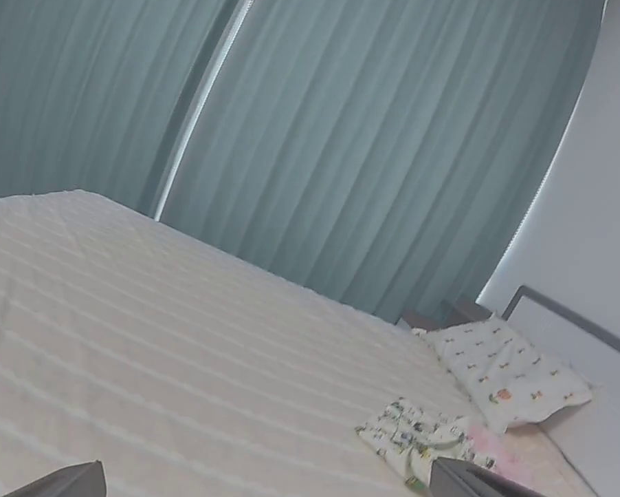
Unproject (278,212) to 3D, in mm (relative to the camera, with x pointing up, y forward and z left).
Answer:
(181, 1778, 154)

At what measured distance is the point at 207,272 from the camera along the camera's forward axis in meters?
1.132

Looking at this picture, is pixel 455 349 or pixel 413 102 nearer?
pixel 455 349

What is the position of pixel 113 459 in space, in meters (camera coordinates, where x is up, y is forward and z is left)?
(-0.251, 0.341, 0.234)

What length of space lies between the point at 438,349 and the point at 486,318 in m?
0.419

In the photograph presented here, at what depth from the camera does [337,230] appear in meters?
1.819

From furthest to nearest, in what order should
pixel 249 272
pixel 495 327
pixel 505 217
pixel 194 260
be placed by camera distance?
pixel 505 217 > pixel 495 327 > pixel 249 272 > pixel 194 260

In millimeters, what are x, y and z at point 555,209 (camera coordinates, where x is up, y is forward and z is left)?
(220, 1641, -1240)

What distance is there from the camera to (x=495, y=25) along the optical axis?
164.9cm

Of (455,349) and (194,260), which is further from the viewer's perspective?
(455,349)

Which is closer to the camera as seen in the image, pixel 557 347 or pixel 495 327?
pixel 557 347

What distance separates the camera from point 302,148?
1.722 m

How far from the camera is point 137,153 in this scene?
165.7 centimetres

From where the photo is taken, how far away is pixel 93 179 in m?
1.663

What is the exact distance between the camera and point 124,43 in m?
1.532

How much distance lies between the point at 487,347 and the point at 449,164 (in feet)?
3.018

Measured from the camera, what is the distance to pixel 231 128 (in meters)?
1.678

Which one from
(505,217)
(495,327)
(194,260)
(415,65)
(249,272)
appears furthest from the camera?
(505,217)

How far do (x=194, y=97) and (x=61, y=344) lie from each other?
4.804ft

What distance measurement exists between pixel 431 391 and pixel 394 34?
160.2 cm

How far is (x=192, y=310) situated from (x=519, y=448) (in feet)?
3.489

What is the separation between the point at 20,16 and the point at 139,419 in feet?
7.519

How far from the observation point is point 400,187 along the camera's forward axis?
1.795 meters
